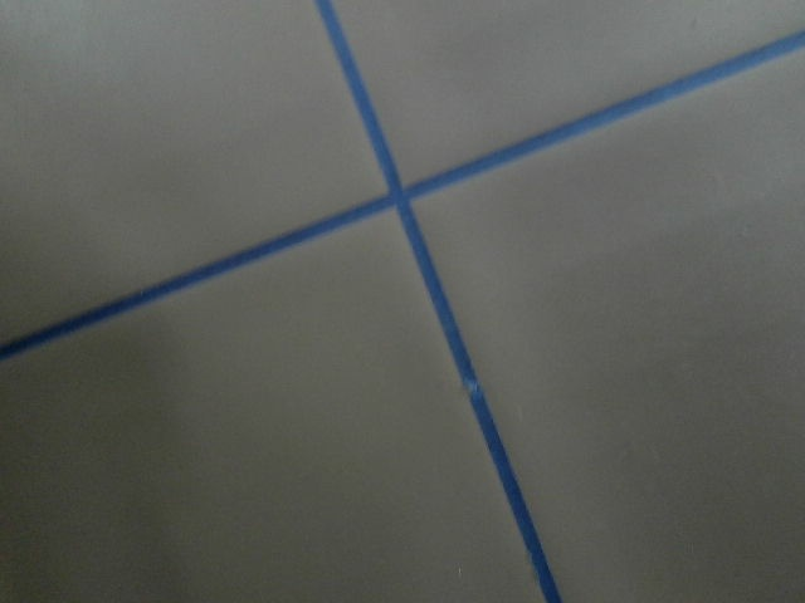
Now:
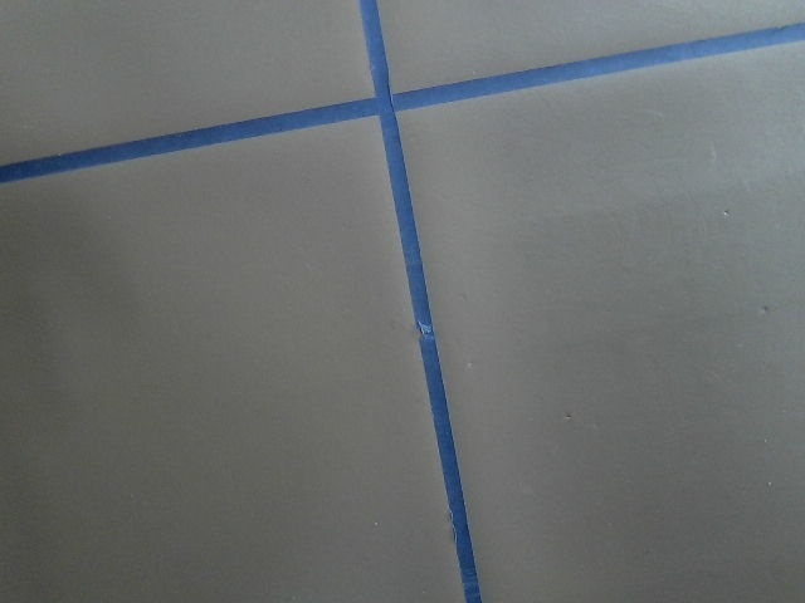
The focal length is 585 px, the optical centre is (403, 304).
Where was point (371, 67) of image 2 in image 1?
[383, 167]
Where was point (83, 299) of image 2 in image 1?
[178, 407]
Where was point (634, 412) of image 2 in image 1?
[691, 438]
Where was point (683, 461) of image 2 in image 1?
[752, 479]
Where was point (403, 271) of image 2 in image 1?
[442, 339]
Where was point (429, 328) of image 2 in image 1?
[475, 384]
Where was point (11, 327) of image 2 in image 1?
[125, 439]
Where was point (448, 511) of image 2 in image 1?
[525, 556]
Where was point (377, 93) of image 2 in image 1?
[391, 190]
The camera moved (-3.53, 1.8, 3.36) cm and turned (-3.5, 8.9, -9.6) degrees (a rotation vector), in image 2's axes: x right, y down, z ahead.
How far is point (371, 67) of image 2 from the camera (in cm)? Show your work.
Same point in image 1: (383, 167)
Lens distortion: small
Without the rotation = (383, 167) rotated by (3.5, -8.9, 9.6) degrees = (317, 117)
Parallax in x = 317 − 371 = -54 px
Pixels from centre = 317 − 403 = -86 px
Depth = (focal length × move right − pixels from centre × move ahead) / parallax = (585 × (-3.53) − (-86) × 3.36) / (-54) = (-2065.05 − (-288.96)) / (-54) = -1776.09 / (-54) = 32.9 cm
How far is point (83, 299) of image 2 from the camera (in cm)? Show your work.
Same point in image 1: (178, 407)
Lens distortion: small
Without the rotation = (178, 407) rotated by (3.5, -8.9, 9.6) degrees = (56, 328)
Parallax in y = 328 − 299 = 29 px
Pixels from centre = 328 − 304 = 24 px
Depth = (focal length × move down − pixels from centre × move ahead) / parallax = (585 × 1.8 − 24 × 3.36) / 29 = (1053 − 80.64) / 29 = 972.36 / 29 = 33.5 cm
